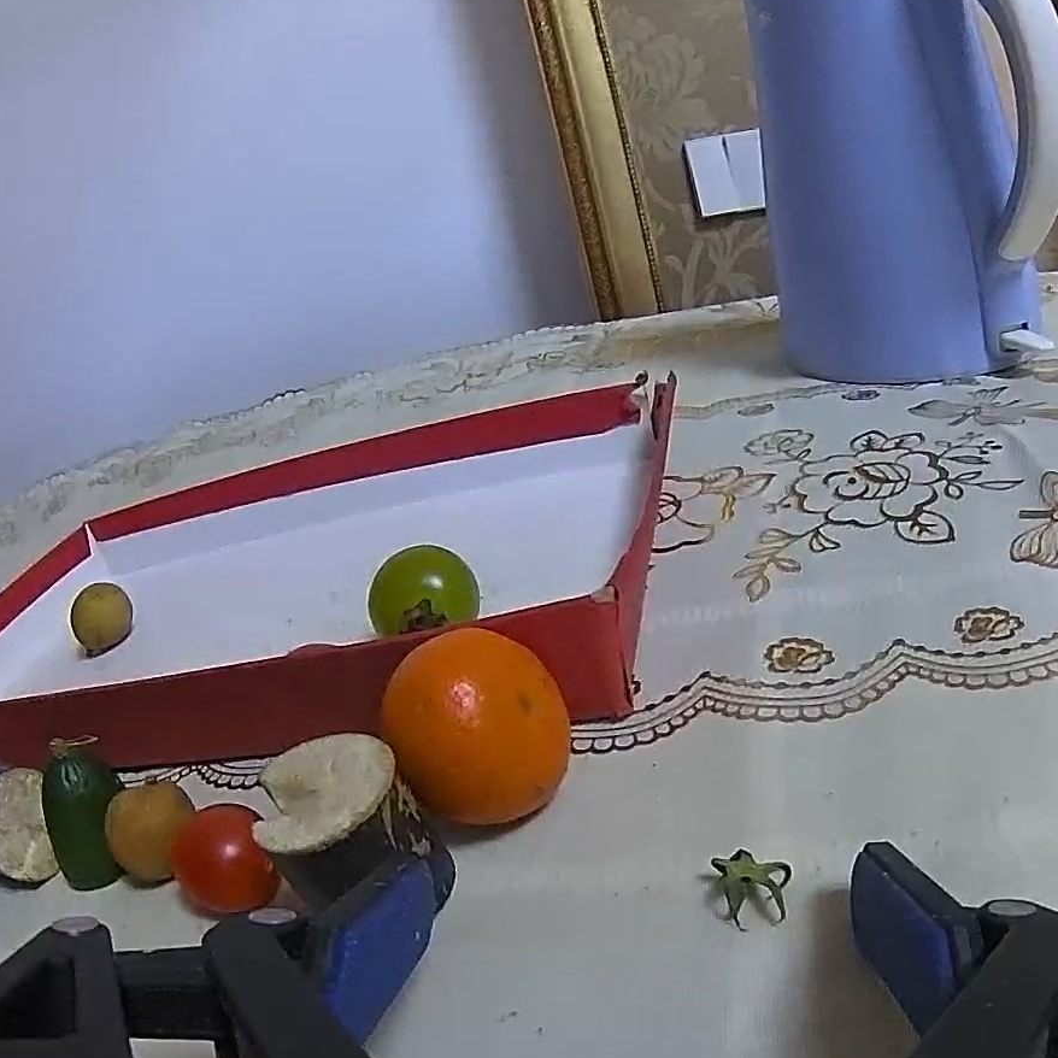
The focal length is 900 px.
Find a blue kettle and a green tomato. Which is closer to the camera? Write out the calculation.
Blue kettle: at (910, 216), depth: about 37.7 cm
Green tomato: at (422, 586), depth: about 25.9 cm
Comparison: 25.9 < 37.7
Closer to the camera: green tomato
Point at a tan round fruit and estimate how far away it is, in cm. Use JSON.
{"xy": [147, 815], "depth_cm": 19.7}
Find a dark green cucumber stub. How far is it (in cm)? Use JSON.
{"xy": [81, 787], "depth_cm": 20.1}
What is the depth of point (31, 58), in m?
0.747
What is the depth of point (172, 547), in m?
0.412
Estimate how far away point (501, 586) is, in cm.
30.5
